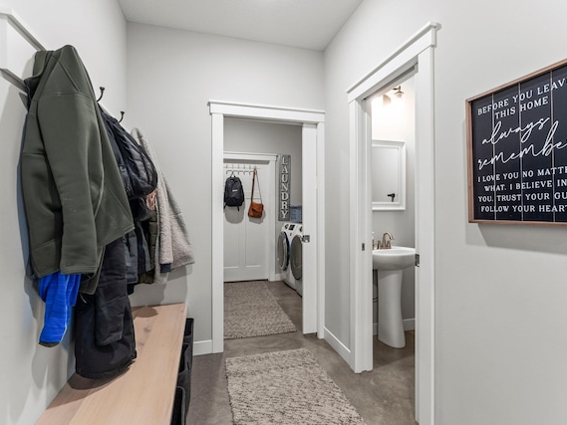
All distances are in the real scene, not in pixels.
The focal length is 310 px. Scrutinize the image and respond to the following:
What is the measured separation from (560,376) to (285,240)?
367 cm

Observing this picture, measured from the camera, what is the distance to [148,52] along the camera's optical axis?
97.2 inches

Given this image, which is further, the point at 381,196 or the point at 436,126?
the point at 381,196

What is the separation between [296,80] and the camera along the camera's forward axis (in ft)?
9.13

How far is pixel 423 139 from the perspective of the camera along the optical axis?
1.55 meters

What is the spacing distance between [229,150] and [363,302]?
10.8ft

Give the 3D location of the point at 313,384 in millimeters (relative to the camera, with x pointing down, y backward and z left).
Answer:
(1158, -2063, -202)

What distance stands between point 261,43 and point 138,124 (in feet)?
4.16

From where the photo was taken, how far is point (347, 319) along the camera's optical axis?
2395 millimetres

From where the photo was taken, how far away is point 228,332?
9.75 feet

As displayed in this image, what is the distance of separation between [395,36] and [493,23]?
2.28 ft

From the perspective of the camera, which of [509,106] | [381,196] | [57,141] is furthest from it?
[381,196]

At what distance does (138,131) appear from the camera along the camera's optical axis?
223cm

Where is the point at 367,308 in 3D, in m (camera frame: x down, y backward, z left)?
(0.70, -2.24, -0.62)

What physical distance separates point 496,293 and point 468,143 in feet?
2.03

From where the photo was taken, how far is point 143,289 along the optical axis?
7.95 ft

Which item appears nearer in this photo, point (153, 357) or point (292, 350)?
point (153, 357)

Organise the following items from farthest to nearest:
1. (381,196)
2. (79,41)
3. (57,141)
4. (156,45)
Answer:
(381,196) → (156,45) → (79,41) → (57,141)

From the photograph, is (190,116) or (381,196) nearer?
(190,116)

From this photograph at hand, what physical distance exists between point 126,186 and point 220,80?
158cm

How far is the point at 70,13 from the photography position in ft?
4.50

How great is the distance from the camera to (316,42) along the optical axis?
2704mm

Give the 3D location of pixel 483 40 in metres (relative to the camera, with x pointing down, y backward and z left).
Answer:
(-0.70, -1.23, -0.81)
